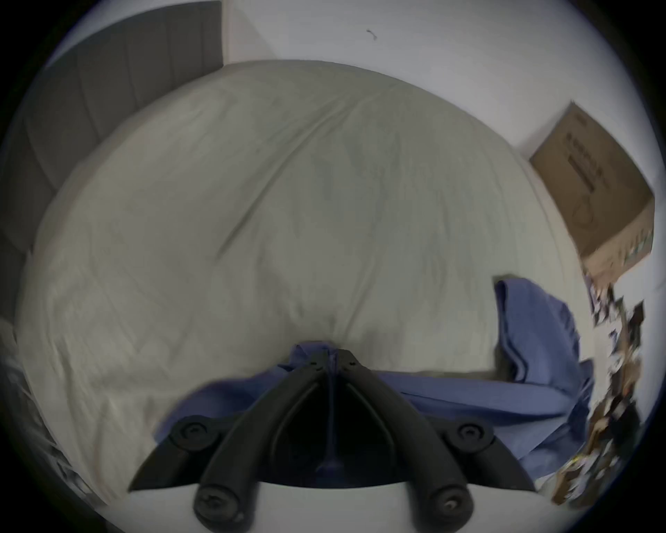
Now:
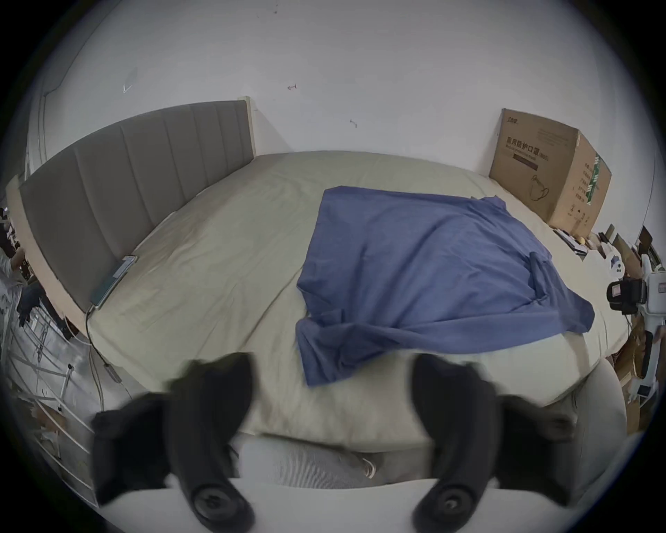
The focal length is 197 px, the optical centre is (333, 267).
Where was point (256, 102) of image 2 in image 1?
out of view
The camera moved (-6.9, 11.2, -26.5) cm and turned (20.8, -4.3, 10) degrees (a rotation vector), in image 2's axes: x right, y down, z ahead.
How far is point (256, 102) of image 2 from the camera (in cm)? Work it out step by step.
Match in image 1: out of view, so can't triangulate
Depth by eye ~ 81.0 cm
